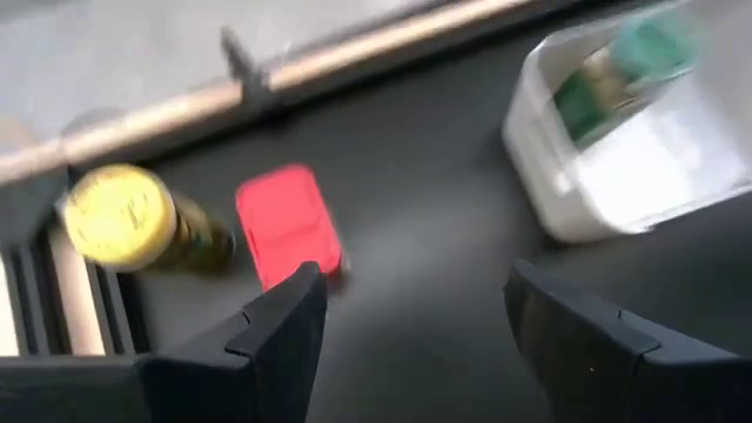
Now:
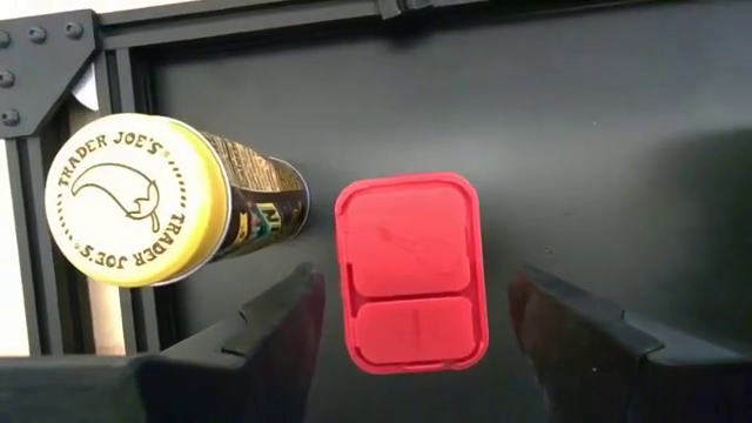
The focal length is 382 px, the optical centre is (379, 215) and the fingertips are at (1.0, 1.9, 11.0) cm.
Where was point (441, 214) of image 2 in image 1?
[293, 185]
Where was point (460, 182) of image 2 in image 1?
[300, 167]
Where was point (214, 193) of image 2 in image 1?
[163, 204]
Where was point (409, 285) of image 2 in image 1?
[285, 227]
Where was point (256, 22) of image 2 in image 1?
[177, 139]
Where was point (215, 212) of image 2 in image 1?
[165, 213]
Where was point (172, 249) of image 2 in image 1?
[142, 233]
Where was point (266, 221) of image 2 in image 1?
[200, 234]
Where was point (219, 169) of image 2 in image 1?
[164, 193]
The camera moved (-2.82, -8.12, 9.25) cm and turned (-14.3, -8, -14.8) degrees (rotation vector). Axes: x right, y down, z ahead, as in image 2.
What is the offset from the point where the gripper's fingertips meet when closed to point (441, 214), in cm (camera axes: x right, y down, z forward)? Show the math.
In image 1: (293, 185)
Lens distortion: small
Corrected for the turn = (293, 185) rotated by (14.3, 8, 14.8) degrees = (367, 72)
Parallax in y = 72 − 214 = -142 px
Pixels from centre = 72 − 215 = -143 px
Depth = (focal length × move down − pixels from centre × move ahead) ÷ parallax = (382 × (-8.12) − (-143) × 9.25) ÷ (-142) = (-3101.84 − (-1322.75)) ÷ (-142) = -1779.09 ÷ (-142) = 12.5 cm
Right of the camera = (x − centre x) × depth ÷ focal length = (441 − 379) × 12.5 ÷ 382 = 2.0 cm
Down from the camera = (y − centre y) × depth ÷ focal length = (214 − 215) × 12.5 ÷ 382 = 0.0 cm
Offset = (right, down, depth) − fingertips = (2.0, 0.0, 12.5) − (1.0, 1.9, 11.0) = (1.0, -1.9, 1.5) cm
Between the fingers? no
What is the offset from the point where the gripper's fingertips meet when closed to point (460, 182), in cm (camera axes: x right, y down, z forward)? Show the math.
In image 1: (300, 167)
Lens distortion: small
Corrected for the turn = (300, 167) rotated by (14.3, 8, 14.8) degrees = (379, 54)
Parallax in y = 54 − 182 = -128 px
Pixels from centre = 54 − 215 = -161 px
Depth = (focal length × move down − pixels from centre × move ahead) ÷ parallax = (382 × (-8.12) − (-161) × 9.25) ÷ (-128) = (-3101.84 − (-1489.25)) ÷ (-128) = -1612.59 ÷ (-128) = 12.6 cm
Right of the camera = (x − centre x) × depth ÷ focal length = (460 − 379) × 12.6 ÷ 382 = 2.7 cm
Down from the camera = (y − centre y) × depth ÷ focal length = (182 − 215) × 12.6 ÷ 382 = -1.1 cm
Offset = (right, down, depth) − fingertips = (2.7, -1.1, 12.6) − (1.0, 1.9, 11.0) = (1.7, -3.0, 1.6) cm
Between the fingers? no
